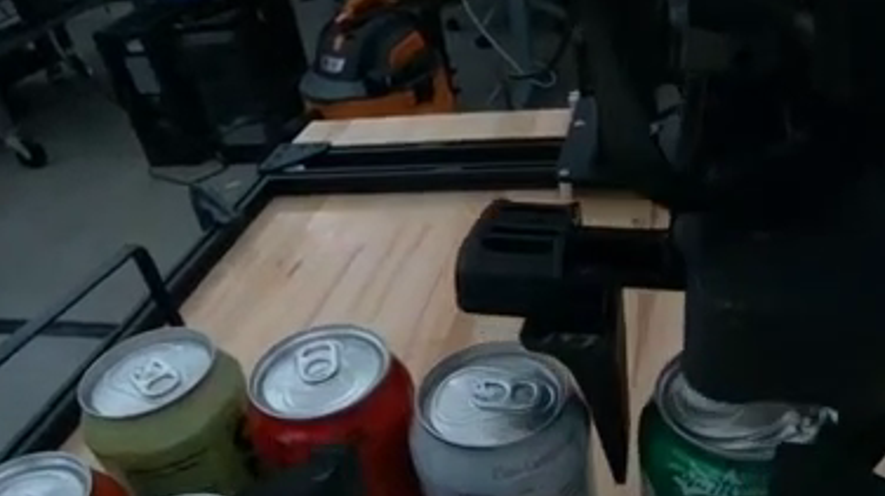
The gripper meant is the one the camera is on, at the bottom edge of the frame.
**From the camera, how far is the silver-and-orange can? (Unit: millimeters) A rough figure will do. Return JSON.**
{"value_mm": 261}

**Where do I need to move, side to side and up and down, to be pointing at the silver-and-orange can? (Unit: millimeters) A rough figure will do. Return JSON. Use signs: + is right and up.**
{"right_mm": -8, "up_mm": -77}

